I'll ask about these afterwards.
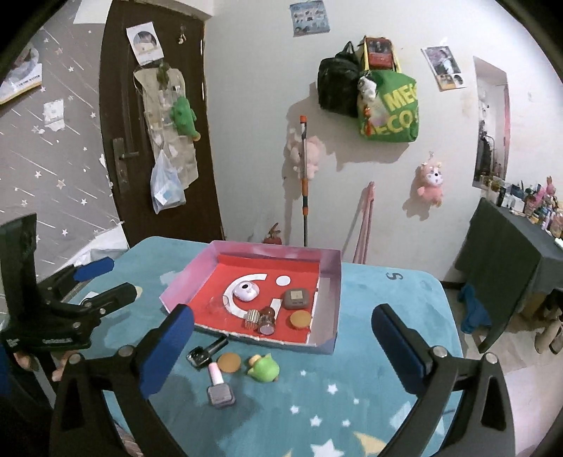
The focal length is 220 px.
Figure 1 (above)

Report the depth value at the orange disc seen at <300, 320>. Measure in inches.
14.1 in
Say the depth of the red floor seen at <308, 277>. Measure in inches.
18.7 in
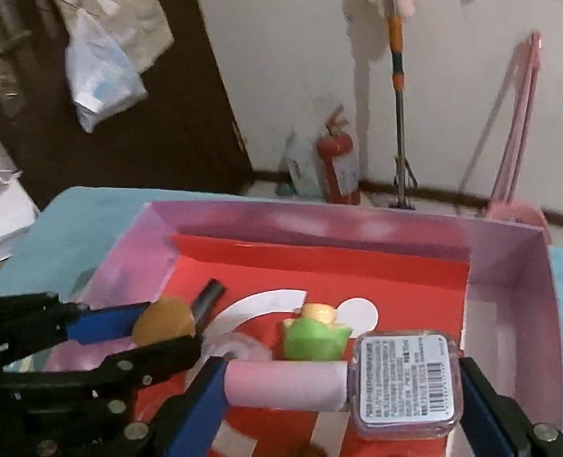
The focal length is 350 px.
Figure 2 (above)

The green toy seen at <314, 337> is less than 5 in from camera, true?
no
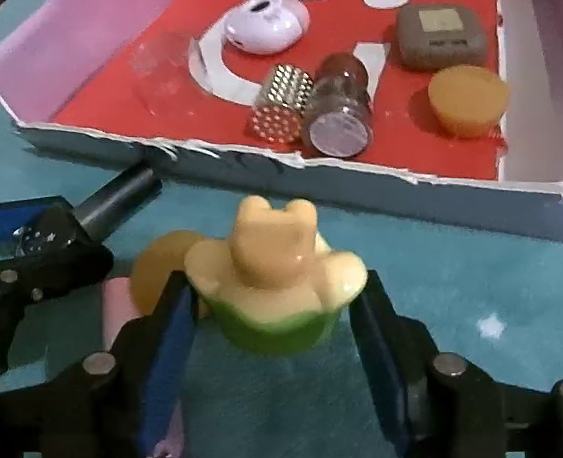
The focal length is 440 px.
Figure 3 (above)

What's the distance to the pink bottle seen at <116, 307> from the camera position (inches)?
6.1 in
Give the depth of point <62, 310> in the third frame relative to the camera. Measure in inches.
7.0 in
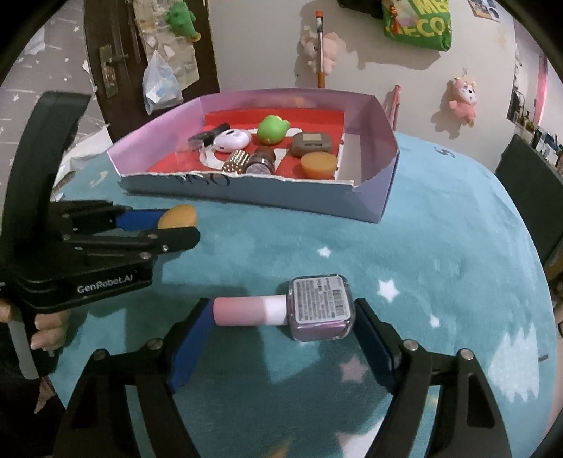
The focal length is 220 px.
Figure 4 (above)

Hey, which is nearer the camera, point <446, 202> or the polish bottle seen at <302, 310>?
the polish bottle seen at <302, 310>
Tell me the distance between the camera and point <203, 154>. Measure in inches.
9.6 in
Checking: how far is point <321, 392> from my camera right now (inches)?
3.7 in
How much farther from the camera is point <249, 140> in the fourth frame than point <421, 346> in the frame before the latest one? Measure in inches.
6.8 in
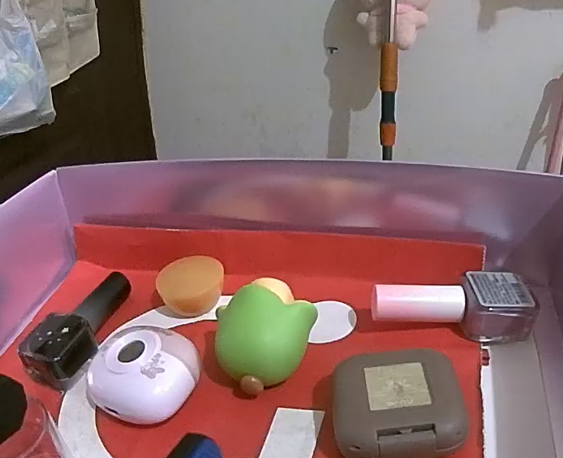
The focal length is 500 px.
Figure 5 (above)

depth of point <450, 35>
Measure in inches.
37.9 in
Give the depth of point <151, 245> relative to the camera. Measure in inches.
11.5 in
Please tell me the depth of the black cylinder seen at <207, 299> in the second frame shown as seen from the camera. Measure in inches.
10.5 in
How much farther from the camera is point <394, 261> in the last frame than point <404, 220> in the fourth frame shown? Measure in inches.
3.2 in
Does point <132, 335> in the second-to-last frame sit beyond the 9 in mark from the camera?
no
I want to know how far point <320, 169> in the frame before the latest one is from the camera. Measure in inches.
7.6 in
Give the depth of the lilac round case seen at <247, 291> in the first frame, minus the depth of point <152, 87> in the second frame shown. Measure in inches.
-21.5 in
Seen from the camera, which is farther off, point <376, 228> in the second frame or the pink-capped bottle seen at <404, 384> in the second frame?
point <376, 228> in the second frame
